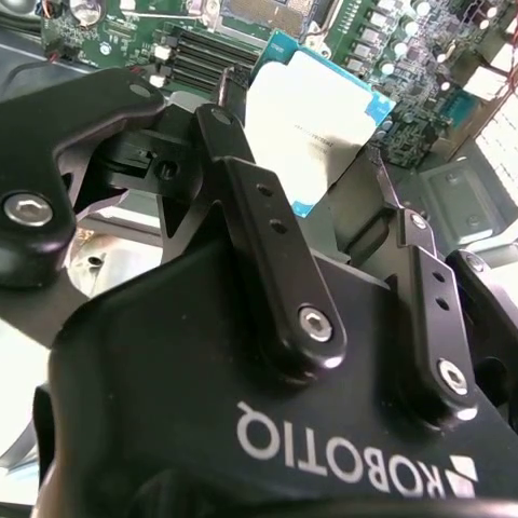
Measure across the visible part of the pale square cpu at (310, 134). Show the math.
Real span ≈ 4.0 cm
Opposite edges: (248, 91), (350, 161)
Apparent span = √((350 - 248)² + (161 - 91)²) = 124 px
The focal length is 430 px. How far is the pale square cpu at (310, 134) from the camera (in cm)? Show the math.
Depth = focal length × real span / apparent span = 430 × 4.0 / 124 = 13.9 cm
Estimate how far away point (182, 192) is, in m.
0.10
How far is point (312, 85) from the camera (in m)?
0.13
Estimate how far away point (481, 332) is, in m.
0.10
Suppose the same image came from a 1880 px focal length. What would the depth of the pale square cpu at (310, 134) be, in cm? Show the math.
Depth = focal length × real span / apparent span = 1880 × 4.0 / 124 = 60.6 cm
